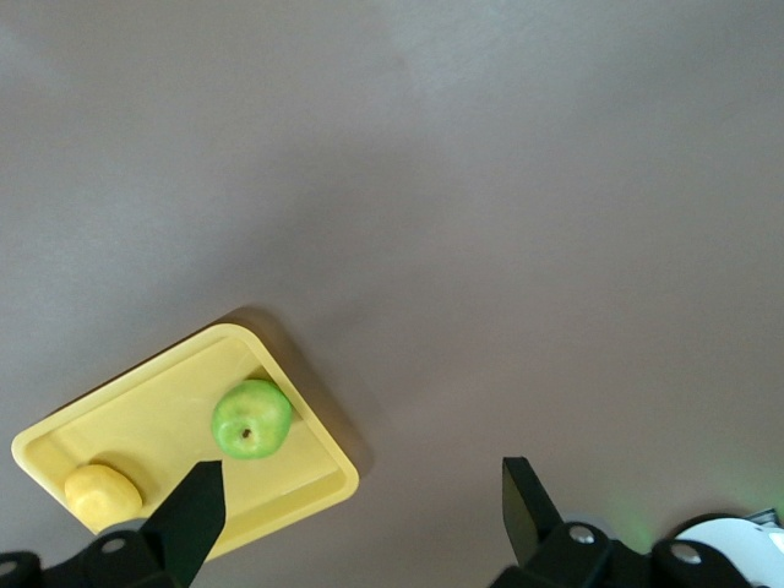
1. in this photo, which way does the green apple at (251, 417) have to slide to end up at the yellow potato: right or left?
left
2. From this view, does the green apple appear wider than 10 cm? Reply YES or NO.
NO
